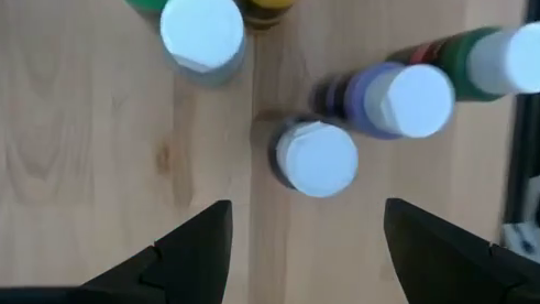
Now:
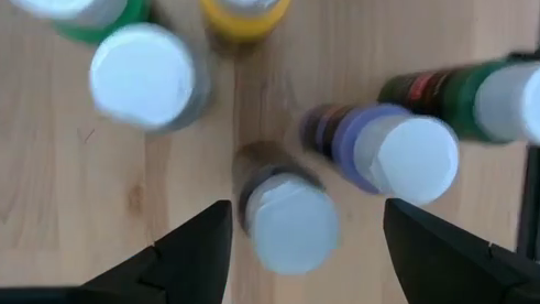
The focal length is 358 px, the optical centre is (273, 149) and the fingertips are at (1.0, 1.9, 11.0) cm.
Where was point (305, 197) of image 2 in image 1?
[330, 133]
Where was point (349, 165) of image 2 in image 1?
[360, 112]
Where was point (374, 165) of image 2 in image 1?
[384, 103]
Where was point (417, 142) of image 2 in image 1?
[418, 84]
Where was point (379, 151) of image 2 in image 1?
[388, 90]
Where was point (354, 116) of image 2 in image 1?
[363, 72]
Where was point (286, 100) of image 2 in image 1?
[299, 72]
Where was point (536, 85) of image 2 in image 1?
[518, 42]
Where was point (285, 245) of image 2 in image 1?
[314, 170]
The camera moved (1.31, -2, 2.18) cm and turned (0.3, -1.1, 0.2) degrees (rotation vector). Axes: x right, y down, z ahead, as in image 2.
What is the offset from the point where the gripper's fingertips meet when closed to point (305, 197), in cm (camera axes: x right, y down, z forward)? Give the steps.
Same point in image 1: (330, 133)
Lens distortion: small
With the camera's turn undone = (330, 133) rotated by (-0.3, 1.1, -0.2) degrees = (337, 135)
Parallax in y = 135 - 197 = -62 px
Pixels from centre = 135 - 149 = -14 px
Depth = (focal length × move down - pixels from centre × move ahead) / parallax = (358 × (-2) - (-14) × 2.18) / (-62) = (-716 - (-30.52)) / (-62) = -685.48 / (-62) = 11.1 cm
Right of the camera = (x - centre x) × depth / focal length = (305 - 273) × 11.1 / 358 = 1.0 cm
Down from the camera = (y - centre y) × depth / focal length = (197 - 149) × 11.1 / 358 = 1.5 cm
From the fingertips = (right, down, depth) - fingertips = (1.0, 1.5, 11.1) - (1.0, 1.9, 11.0) = (0.0, -0.4, 0.1) cm
Would the fingertips close on that exact spot? yes
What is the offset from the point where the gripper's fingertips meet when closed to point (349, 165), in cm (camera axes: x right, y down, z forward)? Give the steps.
Same point in image 1: (360, 112)
Lens distortion: small
With the camera's turn undone = (360, 112) rotated by (-0.3, 1.1, -0.2) degrees = (367, 113)
Parallax in y = 113 - 165 = -52 px
Pixels from centre = 113 - 149 = -36 px
Depth = (focal length × move down - pixels from centre × move ahead) / parallax = (358 × (-2) - (-36) × 2.18) / (-52) = (-716 - (-78.48)) / (-52) = -637.52 / (-52) = 12.3 cm
Right of the camera = (x - centre x) × depth / focal length = (349 - 273) × 12.3 / 358 = 2.6 cm
Down from the camera = (y - centre y) × depth / focal length = (165 - 149) × 12.3 / 358 = 0.5 cm
From the fingertips = (right, down, depth) - fingertips = (2.6, 0.5, 12.3) - (1.0, 1.9, 11.0) = (1.6, -1.4, 1.3) cm
Would the fingertips close on that exact spot? no
